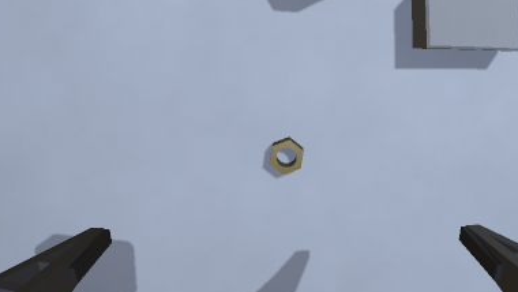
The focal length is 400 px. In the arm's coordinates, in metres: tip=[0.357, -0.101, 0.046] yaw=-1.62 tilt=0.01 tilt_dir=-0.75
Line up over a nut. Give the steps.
Nut: at (286, 165)
Where the gripper would land: (283, 155)
Gap right in the image ≈ 0.002 m
Gap up in the image ≈ -0.004 m
Image right, in the arm's axes = (cos(yaw), sin(yaw)) = (cos(-1.62), sin(-1.62)) = (-0.049, -0.999)
Image up, in the arm's axes = (-sin(yaw), cos(yaw)) = (0.999, -0.049)
Move = gap right × image right + gap up × image up = 0.002 × (-0.049, -0.999) + (-0.004) × (0.999, -0.049) = (-0.004, -0.002) m
Goal = tip + move = (0.357, -0.101) + (-0.004, -0.002) = (0.353, -0.103) m
Length of the move = √((-0.004)² + (-0.002)²) = 0.004 m
Lined up before the move (within 0.02 m)? 0.004 < 0.02, so yes
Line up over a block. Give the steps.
Block: at (465, 19)
Where the gripper would land: (283, 155)
Gap right in the image ≈ 0.088 m
Gap up in the image ≈ 0.071 m
Image right, in the arm's axes = (cos(yaw), sin(yaw)) = (cos(-1.62), sin(-1.62)) = (-0.049, -0.999)
Image up, in the arm's axes = (-sin(yaw), cos(yaw)) = (0.999, -0.049)
Move = gap right × image right + gap up × image up = 0.088 × (-0.049, -0.999) + 0.071 × (0.999, -0.049) = (0.067, -0.091) m
Goal = tip + move = (0.357, -0.101) + (0.067, -0.091) = (0.424, -0.192) m
Length of the move = √(0.067² + (-0.091)²) = 0.113 m
Lined up before the move (within 0.02 m)? 0.113 ≥ 0.02, so no
